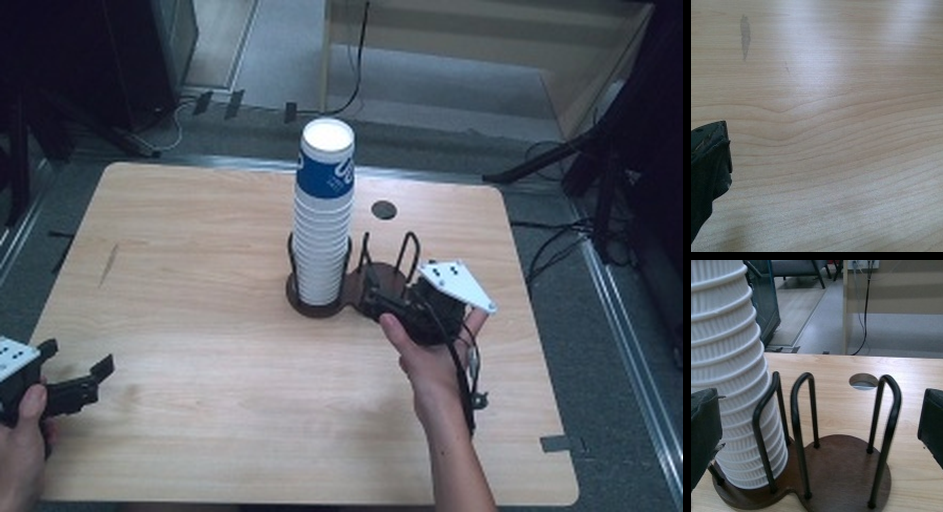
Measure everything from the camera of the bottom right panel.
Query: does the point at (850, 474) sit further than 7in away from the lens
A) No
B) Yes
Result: B)
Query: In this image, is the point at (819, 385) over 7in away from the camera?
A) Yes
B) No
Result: A)
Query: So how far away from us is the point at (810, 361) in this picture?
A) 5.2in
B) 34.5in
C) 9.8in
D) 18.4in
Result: D)
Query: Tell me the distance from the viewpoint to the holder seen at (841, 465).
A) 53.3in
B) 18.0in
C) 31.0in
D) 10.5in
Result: D)
